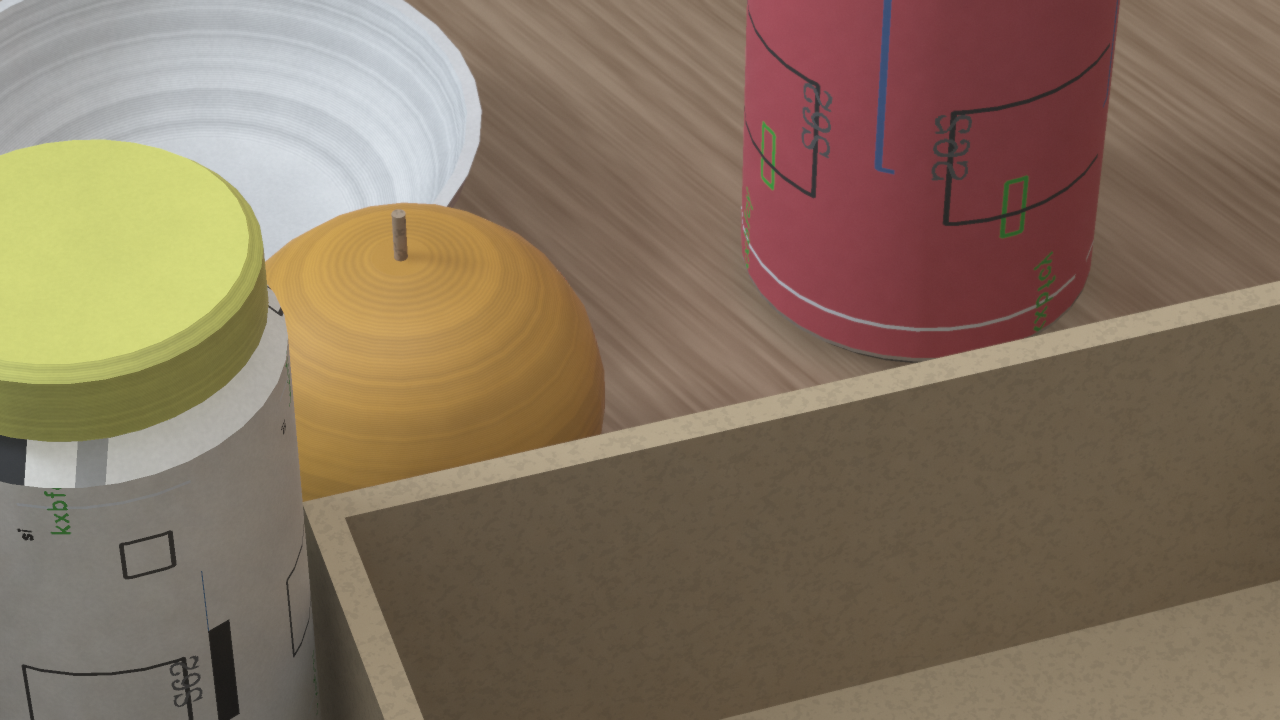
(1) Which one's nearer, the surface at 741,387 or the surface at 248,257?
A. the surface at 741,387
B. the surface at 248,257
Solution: B. the surface at 248,257
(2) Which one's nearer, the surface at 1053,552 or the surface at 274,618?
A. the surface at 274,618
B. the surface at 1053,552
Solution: A. the surface at 274,618
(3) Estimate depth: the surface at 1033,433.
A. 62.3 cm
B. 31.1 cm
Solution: A. 62.3 cm
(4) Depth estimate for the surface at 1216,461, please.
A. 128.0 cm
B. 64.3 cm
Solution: B. 64.3 cm
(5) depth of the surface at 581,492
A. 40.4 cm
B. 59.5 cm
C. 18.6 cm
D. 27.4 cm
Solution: B. 59.5 cm
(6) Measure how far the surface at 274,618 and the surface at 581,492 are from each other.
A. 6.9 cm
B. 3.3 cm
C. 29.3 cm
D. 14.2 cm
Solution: A. 6.9 cm
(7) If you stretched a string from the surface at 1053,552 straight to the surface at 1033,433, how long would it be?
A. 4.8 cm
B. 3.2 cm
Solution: B. 3.2 cm
